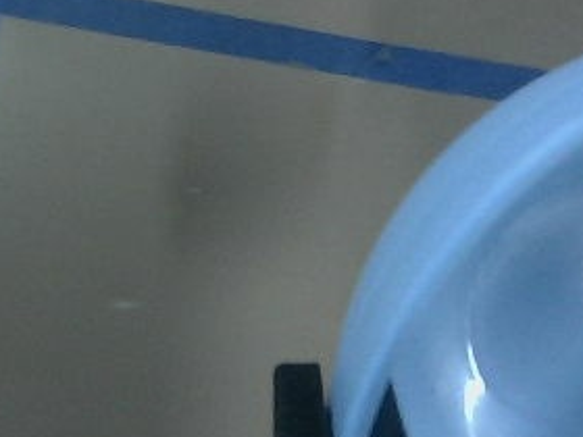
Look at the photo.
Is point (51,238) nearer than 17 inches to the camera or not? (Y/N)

Y

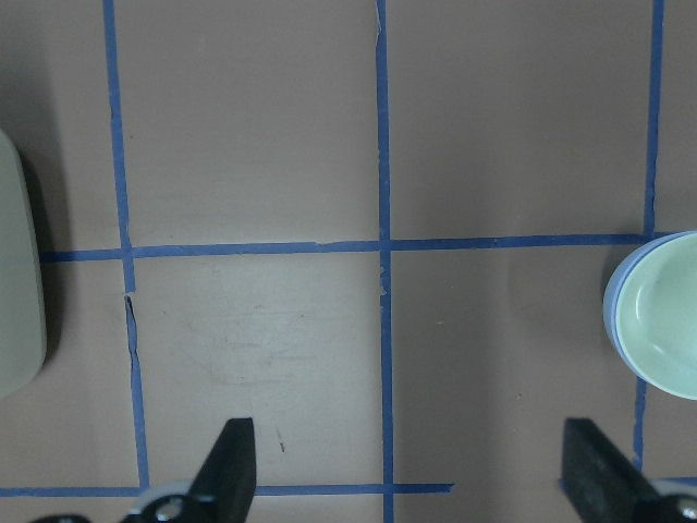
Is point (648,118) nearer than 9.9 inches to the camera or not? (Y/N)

N

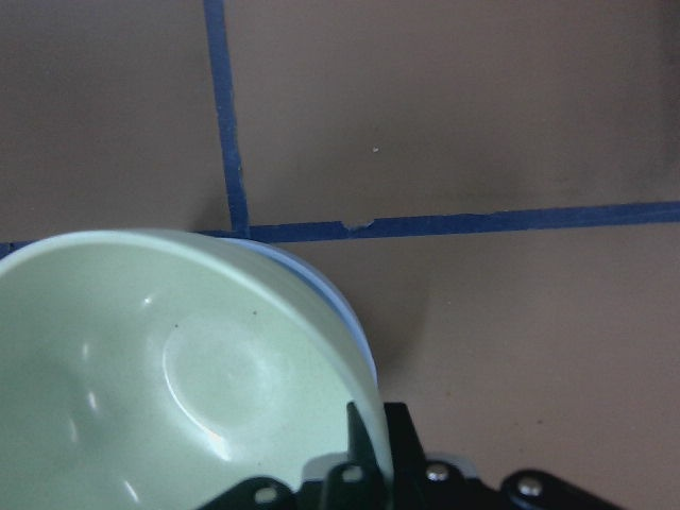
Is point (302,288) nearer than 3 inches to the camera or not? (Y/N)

N

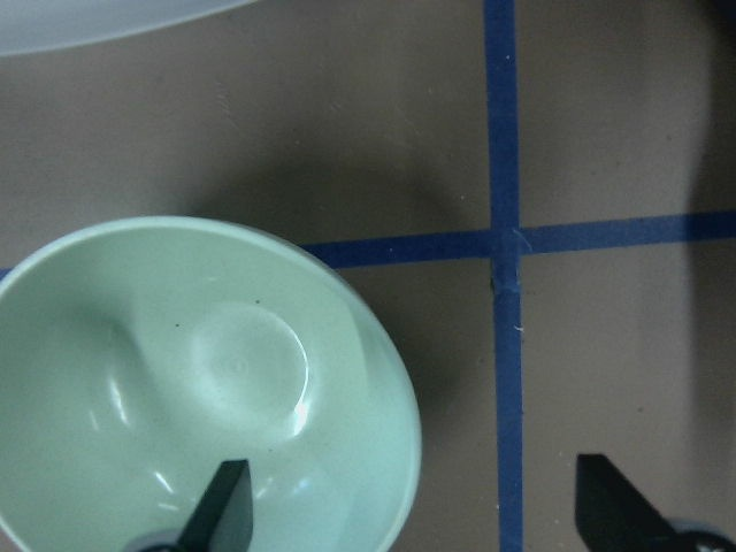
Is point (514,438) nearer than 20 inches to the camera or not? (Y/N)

Y

